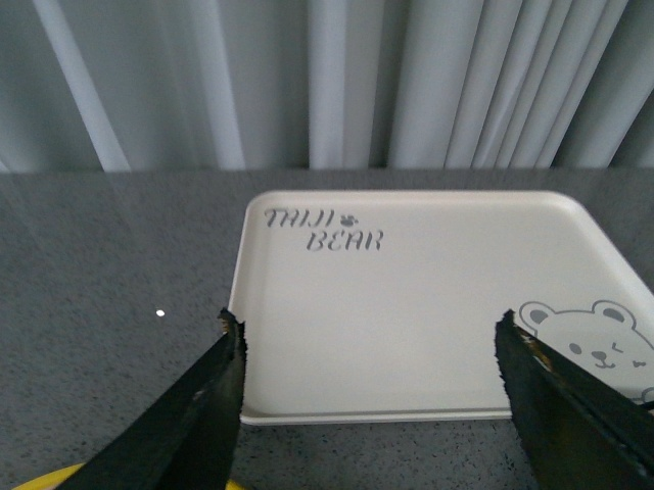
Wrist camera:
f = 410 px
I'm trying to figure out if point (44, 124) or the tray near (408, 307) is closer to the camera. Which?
tray near (408, 307)
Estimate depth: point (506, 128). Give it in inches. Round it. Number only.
19
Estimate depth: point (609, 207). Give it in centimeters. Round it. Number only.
51
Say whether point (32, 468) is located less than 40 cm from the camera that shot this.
Yes
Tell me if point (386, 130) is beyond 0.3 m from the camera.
Yes
